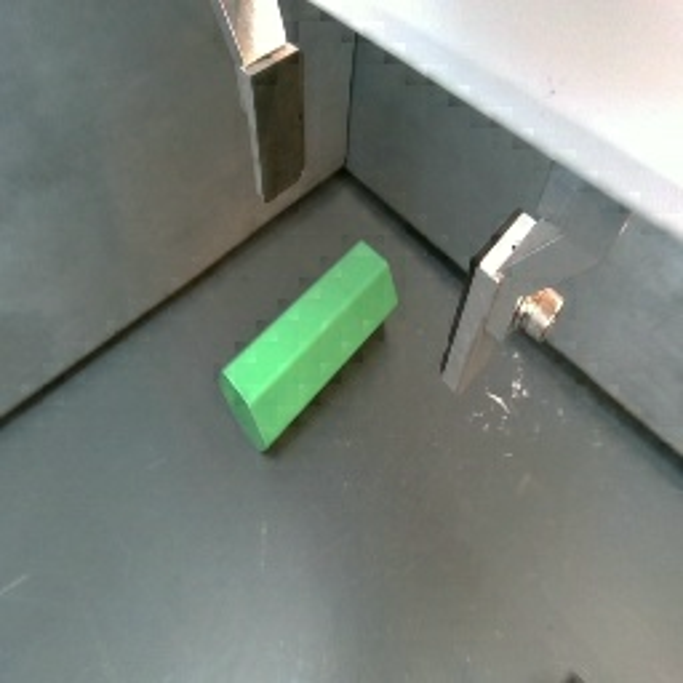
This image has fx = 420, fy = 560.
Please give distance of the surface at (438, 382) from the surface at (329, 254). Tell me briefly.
10.3 cm

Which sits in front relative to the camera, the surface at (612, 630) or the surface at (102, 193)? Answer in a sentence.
The surface at (612, 630) is nearer the lens.

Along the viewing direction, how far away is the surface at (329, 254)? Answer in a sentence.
I'd say 29.3 cm.

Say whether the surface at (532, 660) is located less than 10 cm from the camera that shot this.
No

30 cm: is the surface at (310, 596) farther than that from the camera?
No

